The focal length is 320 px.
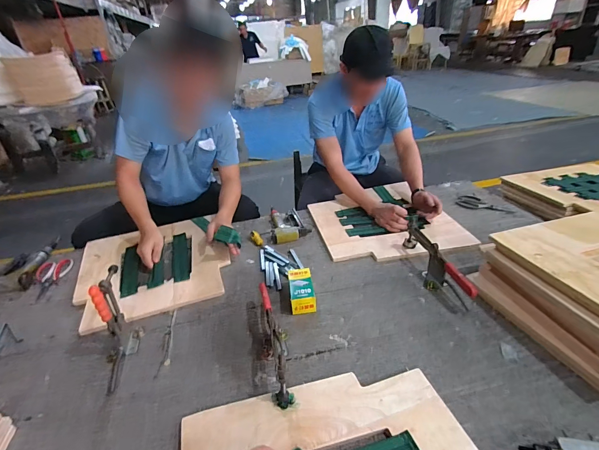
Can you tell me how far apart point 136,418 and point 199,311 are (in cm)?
28.2

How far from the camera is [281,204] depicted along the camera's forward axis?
2.901 meters

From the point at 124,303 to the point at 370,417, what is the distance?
0.696 metres

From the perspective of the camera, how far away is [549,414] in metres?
0.572

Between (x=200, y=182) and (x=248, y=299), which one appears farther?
(x=200, y=182)

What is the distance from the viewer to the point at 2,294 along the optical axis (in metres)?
0.960

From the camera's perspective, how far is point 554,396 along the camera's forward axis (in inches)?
23.54

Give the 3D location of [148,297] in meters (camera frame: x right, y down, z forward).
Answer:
(-0.428, 0.205, 0.899)

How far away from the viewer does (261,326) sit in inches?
31.49

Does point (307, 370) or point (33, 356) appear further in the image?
point (33, 356)

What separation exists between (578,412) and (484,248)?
1.240 feet

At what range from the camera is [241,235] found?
1188 millimetres

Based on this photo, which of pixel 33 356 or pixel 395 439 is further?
pixel 33 356

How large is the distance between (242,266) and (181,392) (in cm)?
41.0

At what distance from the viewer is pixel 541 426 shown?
1.824ft

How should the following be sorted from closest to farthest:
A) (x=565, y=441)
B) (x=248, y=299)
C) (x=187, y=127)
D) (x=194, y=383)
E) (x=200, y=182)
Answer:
1. (x=565, y=441)
2. (x=194, y=383)
3. (x=248, y=299)
4. (x=187, y=127)
5. (x=200, y=182)

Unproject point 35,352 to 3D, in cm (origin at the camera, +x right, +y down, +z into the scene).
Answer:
(-64.3, 31.1, 77.6)

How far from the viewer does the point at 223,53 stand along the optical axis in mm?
1143

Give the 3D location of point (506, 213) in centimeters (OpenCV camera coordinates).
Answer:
(72.8, -4.0, 112.0)

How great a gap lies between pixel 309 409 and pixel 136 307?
1.805 feet

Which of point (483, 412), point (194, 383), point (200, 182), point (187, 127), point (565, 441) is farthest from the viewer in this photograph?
point (200, 182)

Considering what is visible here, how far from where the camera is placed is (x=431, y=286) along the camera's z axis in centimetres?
87.6

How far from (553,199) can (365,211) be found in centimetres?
79.7
